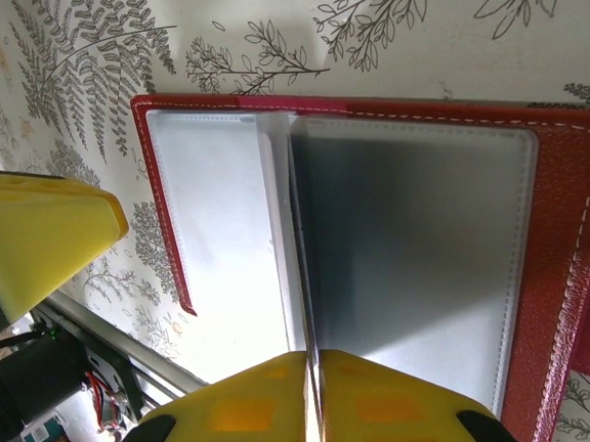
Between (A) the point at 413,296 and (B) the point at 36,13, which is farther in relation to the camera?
(B) the point at 36,13

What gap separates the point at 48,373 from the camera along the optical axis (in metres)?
0.355

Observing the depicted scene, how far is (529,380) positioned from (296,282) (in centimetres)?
7.1

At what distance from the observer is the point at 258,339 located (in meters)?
0.176

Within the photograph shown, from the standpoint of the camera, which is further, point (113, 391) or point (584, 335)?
point (113, 391)

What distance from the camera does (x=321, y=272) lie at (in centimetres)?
13.1

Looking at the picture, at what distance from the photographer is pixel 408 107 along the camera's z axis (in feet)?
0.305

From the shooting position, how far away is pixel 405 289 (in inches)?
4.35

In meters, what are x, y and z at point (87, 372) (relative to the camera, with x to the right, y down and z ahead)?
(-0.190, 0.140, 0.372)

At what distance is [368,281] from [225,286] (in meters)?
0.072

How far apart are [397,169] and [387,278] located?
0.033m

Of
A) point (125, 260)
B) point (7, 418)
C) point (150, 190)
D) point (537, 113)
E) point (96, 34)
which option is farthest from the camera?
point (7, 418)

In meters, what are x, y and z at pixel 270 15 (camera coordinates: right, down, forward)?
(-0.007, -0.057, 0.110)

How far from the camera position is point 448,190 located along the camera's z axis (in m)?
0.092

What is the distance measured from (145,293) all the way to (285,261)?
0.145 meters

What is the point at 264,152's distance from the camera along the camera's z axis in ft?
0.389

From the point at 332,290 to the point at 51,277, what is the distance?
8.5 cm

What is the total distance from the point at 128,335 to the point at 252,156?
23.8 centimetres

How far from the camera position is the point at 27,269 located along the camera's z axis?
117 millimetres

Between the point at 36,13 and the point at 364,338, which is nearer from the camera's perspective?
the point at 364,338

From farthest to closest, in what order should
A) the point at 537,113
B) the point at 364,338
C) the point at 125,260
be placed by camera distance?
1. the point at 125,260
2. the point at 364,338
3. the point at 537,113

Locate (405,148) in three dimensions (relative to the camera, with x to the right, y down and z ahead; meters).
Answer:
(0.026, -0.017, 0.095)

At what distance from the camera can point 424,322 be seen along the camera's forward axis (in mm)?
111
